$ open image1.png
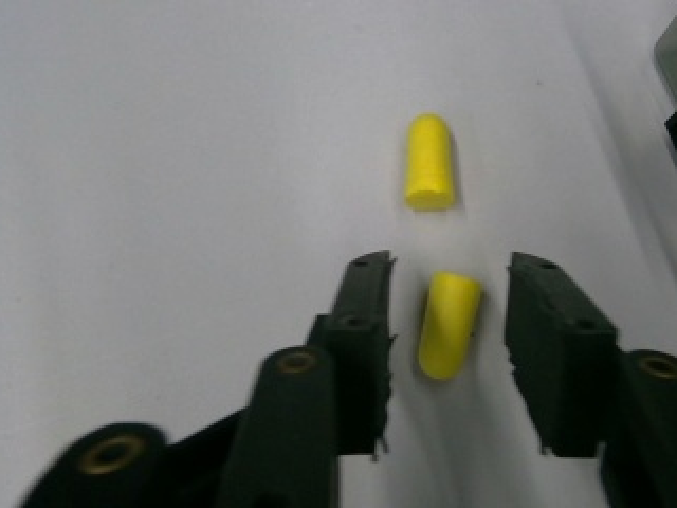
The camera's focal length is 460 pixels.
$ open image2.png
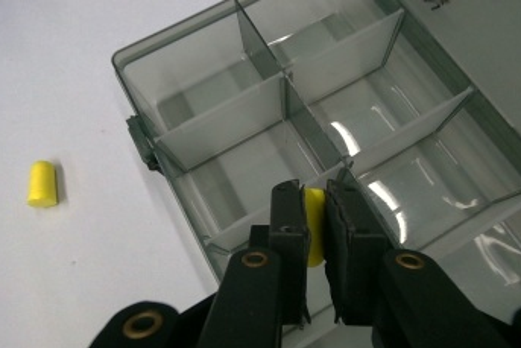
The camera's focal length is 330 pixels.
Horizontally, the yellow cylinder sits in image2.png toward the left.
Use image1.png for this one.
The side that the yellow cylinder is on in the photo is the right.
